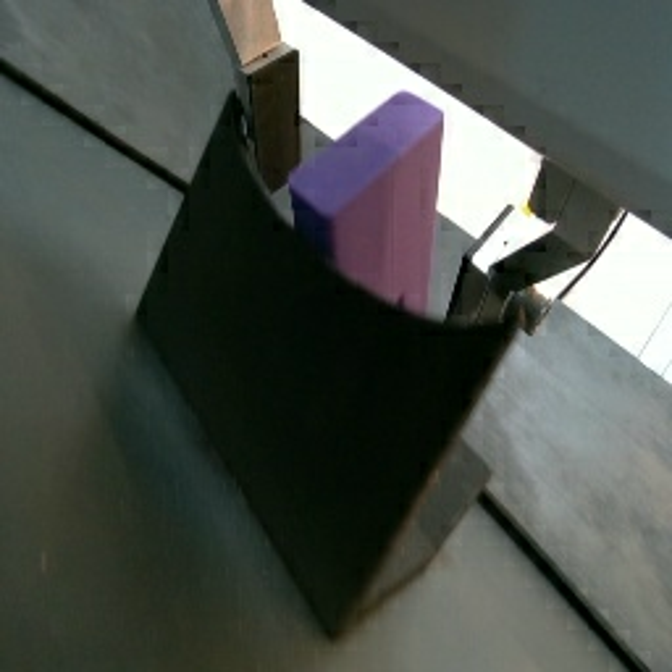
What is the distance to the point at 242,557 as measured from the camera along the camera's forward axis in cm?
10.3

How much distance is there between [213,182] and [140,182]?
234 millimetres

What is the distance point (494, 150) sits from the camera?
0.546 metres

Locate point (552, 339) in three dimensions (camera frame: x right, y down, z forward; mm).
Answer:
(208, 1, 378)

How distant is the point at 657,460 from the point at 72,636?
0.385 meters

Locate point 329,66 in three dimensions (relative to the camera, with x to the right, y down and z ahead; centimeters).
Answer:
(0.2, -34.9, 69.9)

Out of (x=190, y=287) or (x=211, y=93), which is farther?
(x=211, y=93)

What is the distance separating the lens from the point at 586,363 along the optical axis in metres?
0.363

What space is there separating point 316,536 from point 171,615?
4.1cm

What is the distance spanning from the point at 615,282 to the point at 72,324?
0.542 meters

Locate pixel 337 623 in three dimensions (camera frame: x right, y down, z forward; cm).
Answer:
(0.2, 5.4, 10.4)

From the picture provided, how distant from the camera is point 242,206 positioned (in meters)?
0.139

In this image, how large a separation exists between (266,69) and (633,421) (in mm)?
352

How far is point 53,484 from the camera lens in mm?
83

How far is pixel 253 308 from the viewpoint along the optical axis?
13.1 centimetres

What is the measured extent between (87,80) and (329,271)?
34.3cm

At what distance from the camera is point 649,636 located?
0.249 m

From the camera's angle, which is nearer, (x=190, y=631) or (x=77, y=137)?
(x=190, y=631)

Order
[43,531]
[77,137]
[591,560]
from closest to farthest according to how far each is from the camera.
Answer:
[43,531], [591,560], [77,137]

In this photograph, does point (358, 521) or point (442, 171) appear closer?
point (358, 521)

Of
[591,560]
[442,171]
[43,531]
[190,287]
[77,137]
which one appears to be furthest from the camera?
[442,171]

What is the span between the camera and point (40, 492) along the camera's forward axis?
3.14 inches

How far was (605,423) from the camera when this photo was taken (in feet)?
1.078
